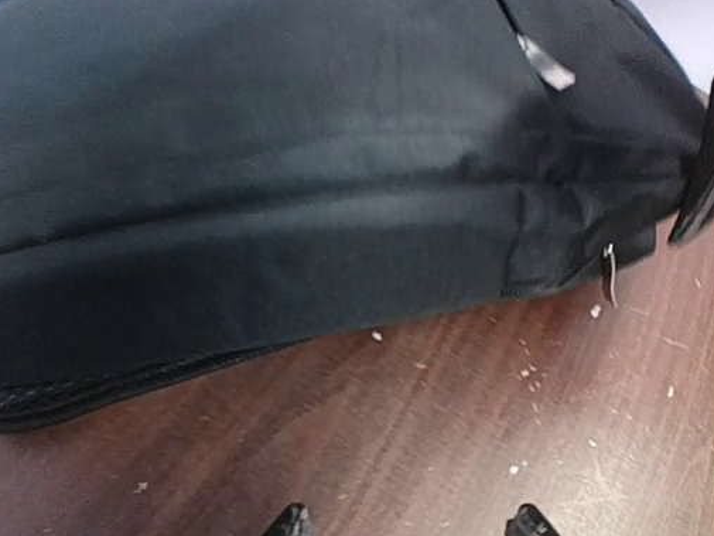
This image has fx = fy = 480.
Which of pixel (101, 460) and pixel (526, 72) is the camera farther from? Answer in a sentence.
That would be pixel (101, 460).
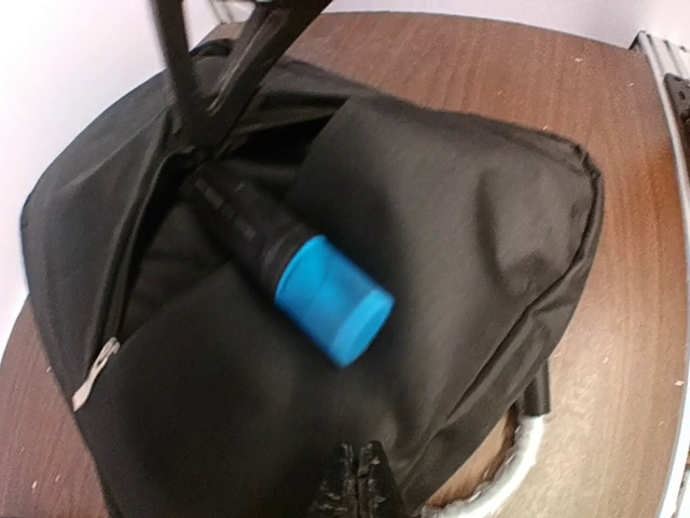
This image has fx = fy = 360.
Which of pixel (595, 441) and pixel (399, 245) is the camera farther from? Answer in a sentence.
That would be pixel (595, 441).
